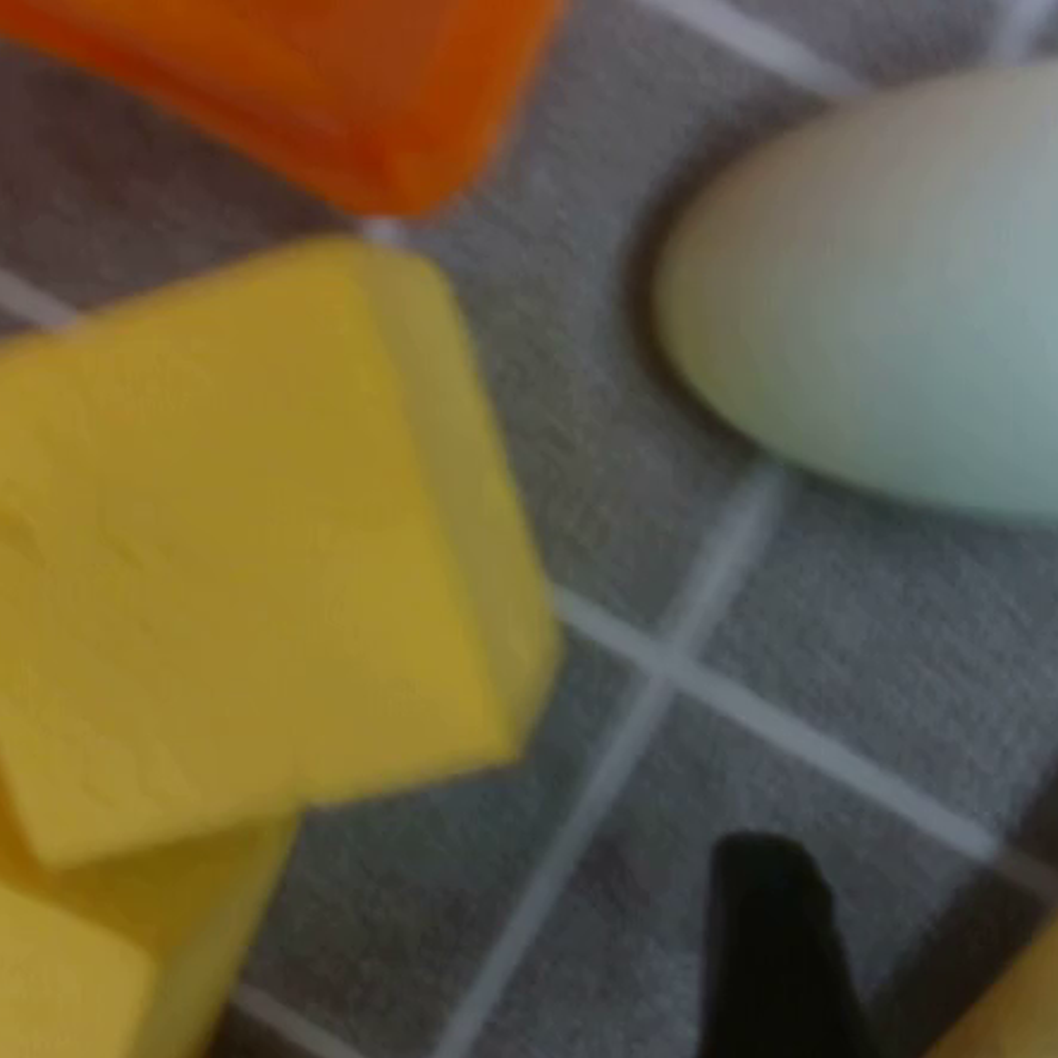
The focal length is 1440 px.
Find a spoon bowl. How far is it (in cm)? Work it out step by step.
Pixel: (977, 287)
Edge pixels: (955, 75), (955, 512)
Size in pixels = 512 - 75 = 437 px
Real size: about 3.6 cm
Depth = focal length * real size / size in pixels = 1440 * 3.6 / 437 = 11.9 cm
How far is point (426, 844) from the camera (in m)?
0.148
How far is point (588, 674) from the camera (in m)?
0.143
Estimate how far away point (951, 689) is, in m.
0.135
